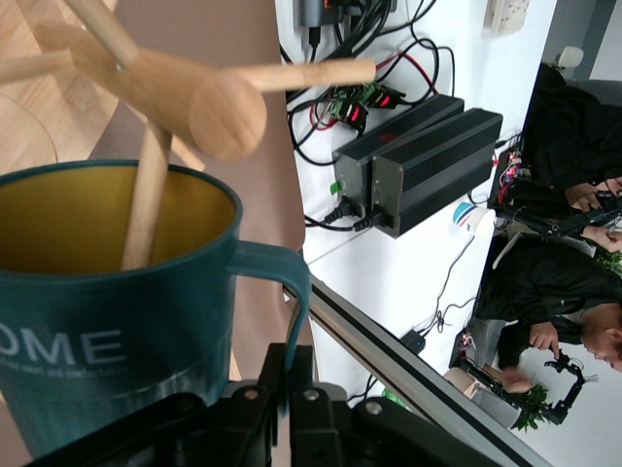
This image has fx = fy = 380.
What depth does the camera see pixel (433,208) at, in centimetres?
58.4 centimeters
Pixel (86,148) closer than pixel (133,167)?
no
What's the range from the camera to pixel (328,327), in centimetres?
51.3 centimeters
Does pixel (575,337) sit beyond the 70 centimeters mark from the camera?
yes
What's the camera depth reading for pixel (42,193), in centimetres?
13.7 centimeters
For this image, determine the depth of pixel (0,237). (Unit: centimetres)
12.8 centimeters
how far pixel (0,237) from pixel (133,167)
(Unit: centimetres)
5.0 centimeters
